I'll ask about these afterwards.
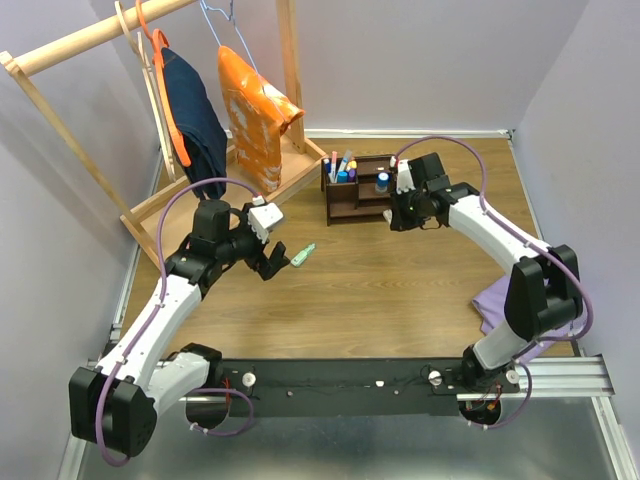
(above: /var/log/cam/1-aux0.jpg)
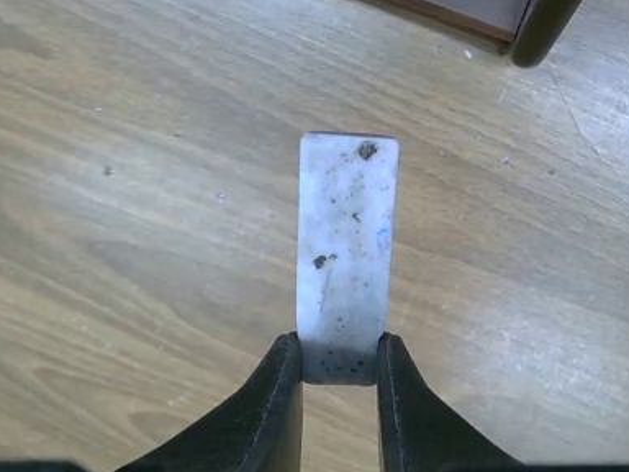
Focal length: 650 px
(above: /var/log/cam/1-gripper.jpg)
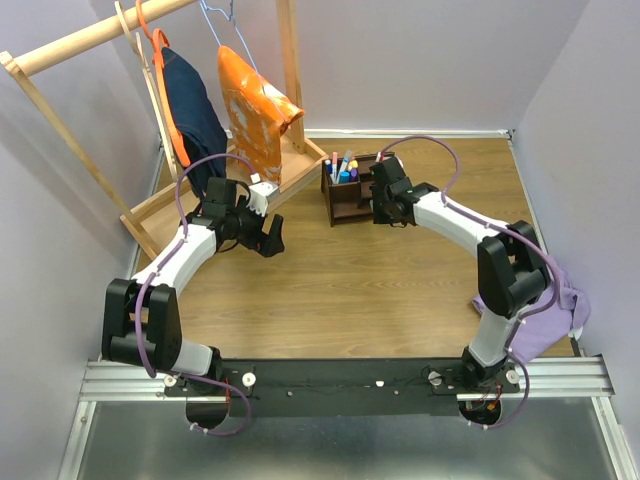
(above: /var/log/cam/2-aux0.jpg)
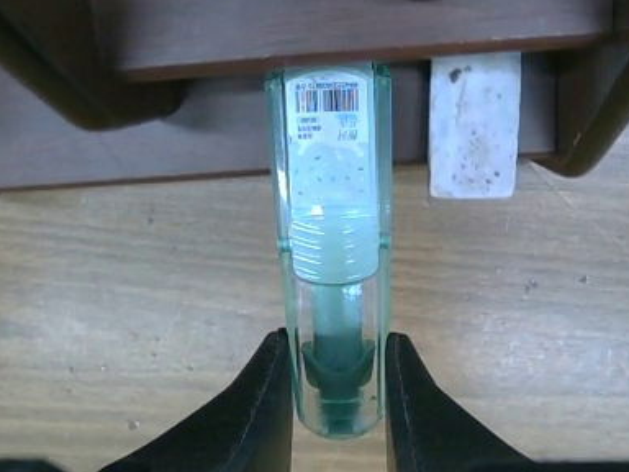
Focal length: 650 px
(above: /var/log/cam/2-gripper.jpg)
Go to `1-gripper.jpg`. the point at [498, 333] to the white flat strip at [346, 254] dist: 12.4 cm.
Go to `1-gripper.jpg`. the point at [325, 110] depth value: 23.2 cm.
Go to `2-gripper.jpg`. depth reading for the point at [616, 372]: 21.0 cm.
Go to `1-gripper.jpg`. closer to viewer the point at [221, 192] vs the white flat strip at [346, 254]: The white flat strip at [346, 254].
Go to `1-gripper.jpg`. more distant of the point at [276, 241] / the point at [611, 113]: The point at [276, 241].
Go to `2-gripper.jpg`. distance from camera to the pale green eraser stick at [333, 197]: 13.4 cm.
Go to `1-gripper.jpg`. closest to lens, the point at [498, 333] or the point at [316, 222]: The point at [316, 222].
